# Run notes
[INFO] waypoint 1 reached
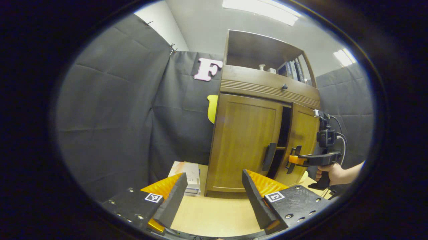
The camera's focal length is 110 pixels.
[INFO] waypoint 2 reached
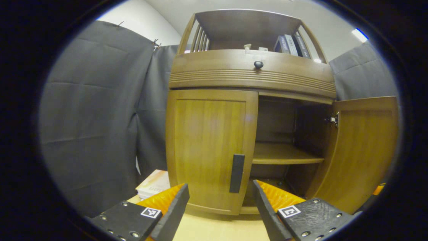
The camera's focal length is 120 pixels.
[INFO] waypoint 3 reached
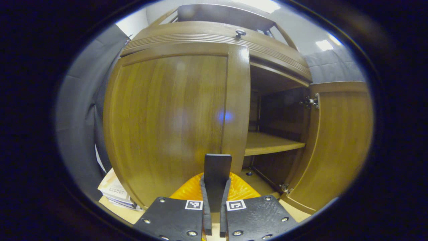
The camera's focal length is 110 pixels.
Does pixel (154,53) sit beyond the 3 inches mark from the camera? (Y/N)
Y.

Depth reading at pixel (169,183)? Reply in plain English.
It's roughly 6.2 inches from the lens.

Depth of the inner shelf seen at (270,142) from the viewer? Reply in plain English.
Depth: 12.0 inches.

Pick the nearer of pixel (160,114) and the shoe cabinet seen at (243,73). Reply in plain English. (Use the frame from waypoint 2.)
I'd say the shoe cabinet seen at (243,73).

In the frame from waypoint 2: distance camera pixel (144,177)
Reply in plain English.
Pixel (144,177) sits about 36.5 inches away.

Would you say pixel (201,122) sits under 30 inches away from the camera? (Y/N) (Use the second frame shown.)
Y.

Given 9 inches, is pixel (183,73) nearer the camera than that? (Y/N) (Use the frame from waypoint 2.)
N.

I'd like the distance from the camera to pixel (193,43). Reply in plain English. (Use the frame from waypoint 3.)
Roughly 5.6 inches.

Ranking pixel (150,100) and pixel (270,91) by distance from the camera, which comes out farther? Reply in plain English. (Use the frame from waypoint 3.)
Pixel (270,91) is more distant.

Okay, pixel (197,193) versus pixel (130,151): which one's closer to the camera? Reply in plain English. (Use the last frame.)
Pixel (197,193) is closest.

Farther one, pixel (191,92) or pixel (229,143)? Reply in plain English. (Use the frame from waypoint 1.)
Pixel (191,92).

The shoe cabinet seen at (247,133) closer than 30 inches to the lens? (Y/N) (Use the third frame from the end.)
Y.

